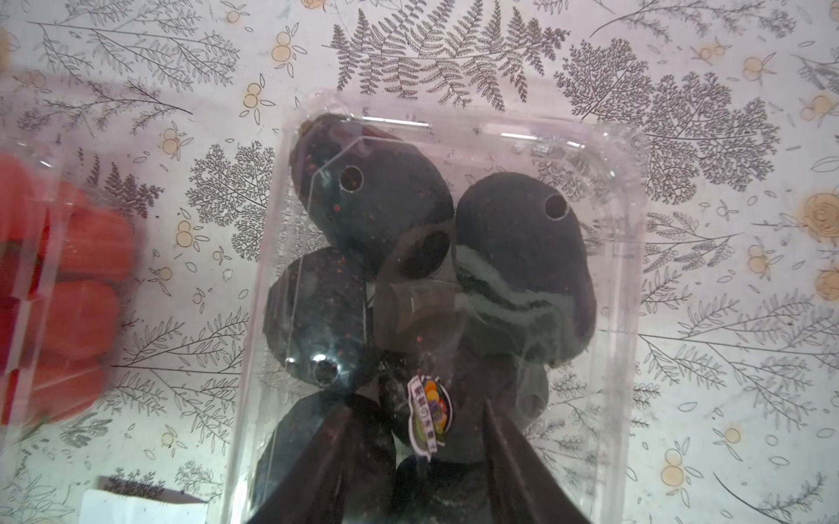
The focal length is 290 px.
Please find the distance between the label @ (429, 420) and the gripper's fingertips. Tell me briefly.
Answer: Something like 5 millimetres.
